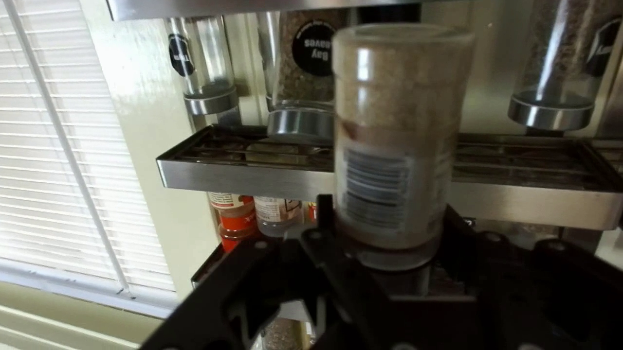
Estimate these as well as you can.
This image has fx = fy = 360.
Seen from the camera, the jar labelled Bay Leaves at (x=311, y=63) lies at a depth of 195 mm.
From the lens, the spot at pixel (x=113, y=157) is about 520 mm away.
The camera sees the spot at pixel (x=569, y=223) at a depth of 207 mm.
Relative to the camera, the spot at pixel (x=184, y=174) sits at a depth of 275 mm.
Relative to the camera, the spot at pixel (x=48, y=38) sits at a depth of 458 mm.
In terms of distance to the camera, between the spot at pixel (x=469, y=183) and the spot at pixel (x=352, y=189) the larger belongs to the spot at pixel (x=469, y=183).
